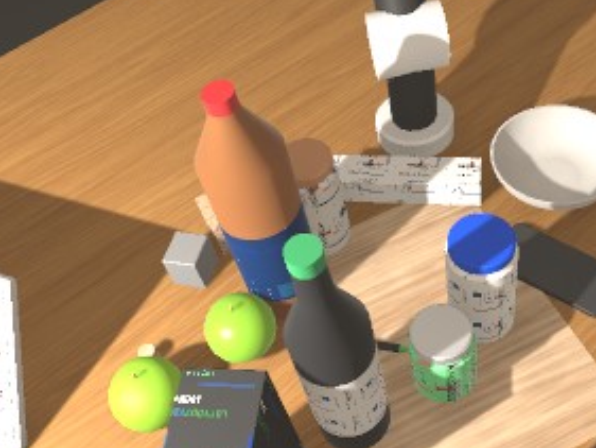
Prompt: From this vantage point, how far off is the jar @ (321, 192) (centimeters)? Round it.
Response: 85 centimeters

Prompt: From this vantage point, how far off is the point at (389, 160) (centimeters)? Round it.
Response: 96 centimeters

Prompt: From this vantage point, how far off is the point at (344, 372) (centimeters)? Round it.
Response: 65 centimeters

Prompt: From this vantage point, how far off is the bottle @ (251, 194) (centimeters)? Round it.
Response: 72 centimeters

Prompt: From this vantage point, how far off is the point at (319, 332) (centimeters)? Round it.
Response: 62 centimeters

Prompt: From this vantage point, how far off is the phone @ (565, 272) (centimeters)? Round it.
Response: 86 centimeters

